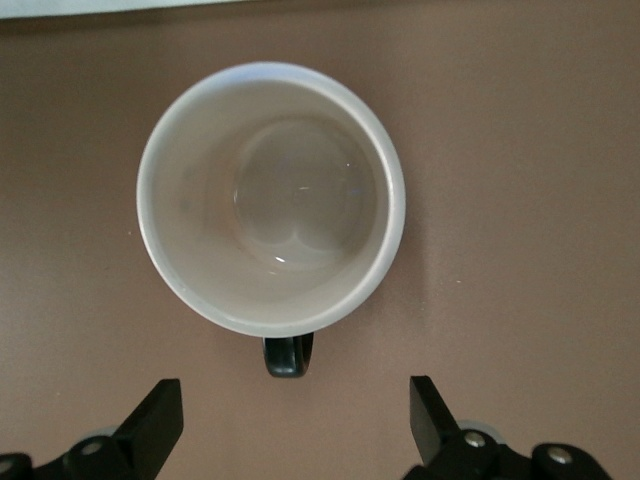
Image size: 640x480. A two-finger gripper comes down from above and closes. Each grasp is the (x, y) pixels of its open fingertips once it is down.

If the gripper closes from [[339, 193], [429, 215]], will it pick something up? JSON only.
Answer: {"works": true}

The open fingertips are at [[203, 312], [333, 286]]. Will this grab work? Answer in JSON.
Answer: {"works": false, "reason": "finger_hits_object"}

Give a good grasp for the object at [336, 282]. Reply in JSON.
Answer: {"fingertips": [[131, 212], [234, 213]]}

